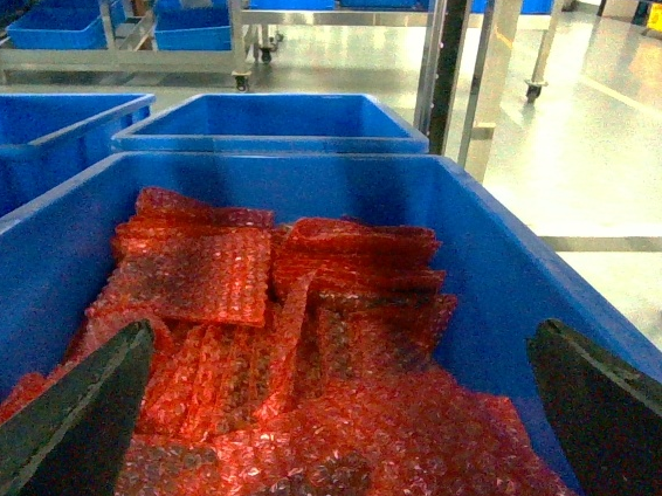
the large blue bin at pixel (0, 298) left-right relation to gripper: left
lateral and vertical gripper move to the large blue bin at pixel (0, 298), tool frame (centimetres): left by 19.3, down by 11.2
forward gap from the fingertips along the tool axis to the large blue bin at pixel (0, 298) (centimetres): 14.6
